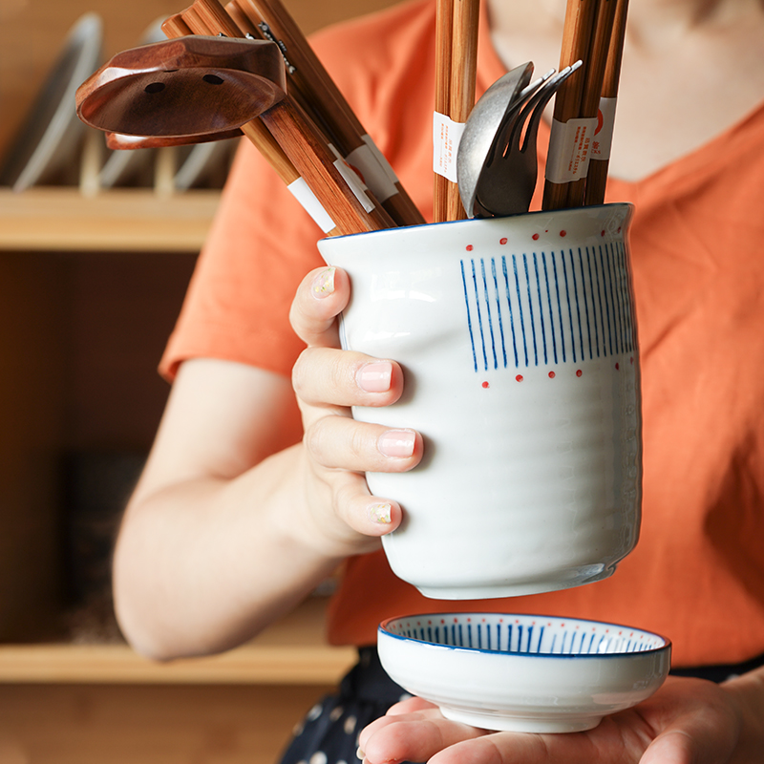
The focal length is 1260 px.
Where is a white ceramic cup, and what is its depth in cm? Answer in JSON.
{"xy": [505, 396], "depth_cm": 45.3}
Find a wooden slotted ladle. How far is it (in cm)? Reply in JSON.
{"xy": [220, 104], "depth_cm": 44.4}
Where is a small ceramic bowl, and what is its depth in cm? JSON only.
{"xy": [523, 668], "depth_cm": 46.0}
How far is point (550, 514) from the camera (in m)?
0.46
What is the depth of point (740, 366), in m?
0.69
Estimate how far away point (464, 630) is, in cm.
55.2
